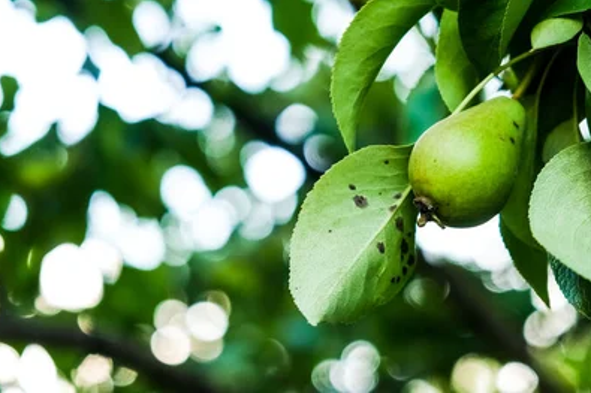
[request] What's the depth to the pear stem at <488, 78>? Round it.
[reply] Approximately 52 cm.
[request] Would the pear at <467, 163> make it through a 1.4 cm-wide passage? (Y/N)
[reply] N
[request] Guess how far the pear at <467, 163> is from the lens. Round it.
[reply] Roughly 50 cm.
